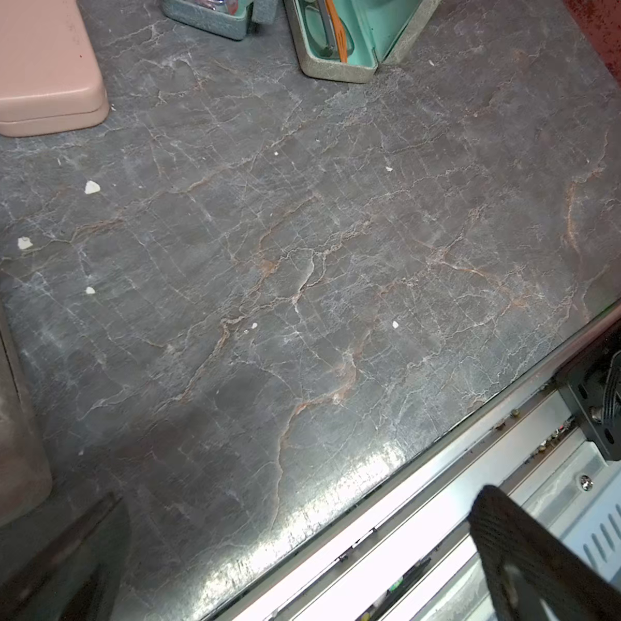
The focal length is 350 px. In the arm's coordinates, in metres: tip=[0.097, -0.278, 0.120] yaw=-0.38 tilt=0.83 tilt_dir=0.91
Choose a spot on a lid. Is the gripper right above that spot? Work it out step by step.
Lid: at (21, 48)
Spot straight below the gripper: (244, 466)
Gap right in the picture ~ -0.140 m
Gap up in the picture ~ 0.210 m
Picture right, in the arm's axes = (cos(yaw), sin(yaw)) = (cos(-0.38), sin(-0.38)) = (0.929, -0.371)
Picture up, in the arm's axes = (-sin(yaw), cos(yaw)) = (0.371, 0.929)
Move = gap right * picture right + gap up * picture up = -0.140 * (0.929, -0.371) + 0.210 * (0.371, 0.929) = (-0.052, 0.247) m
Goal = tip + move = (0.097, -0.278) + (-0.052, 0.247) = (0.045, -0.031) m
Distance to move = sqrt((-0.052)**2 + 0.247**2) = 0.252 m
Lined up (within 0.02 m)? 0.252 >= 0.02, so no
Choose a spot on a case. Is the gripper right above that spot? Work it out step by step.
Case: at (384, 24)
Spot straight below the gripper: (244, 466)
Gap right in the picture ~ 0.101 m
Gap up in the picture ~ 0.330 m
Picture right, in the arm's axes = (cos(yaw), sin(yaw)) = (cos(-0.38), sin(-0.38)) = (0.929, -0.371)
Picture up, in the arm's axes = (-sin(yaw), cos(yaw)) = (0.371, 0.929)
Move = gap right * picture right + gap up * picture up = 0.101 * (0.929, -0.371) + 0.330 * (0.371, 0.929) = (0.216, 0.269) m
Goal = tip + move = (0.097, -0.278) + (0.216, 0.269) = (0.313, -0.009) m
Distance to move = sqrt(0.216**2 + 0.269**2) = 0.345 m
Lined up (within 0.02 m)? 0.345 >= 0.02, so no
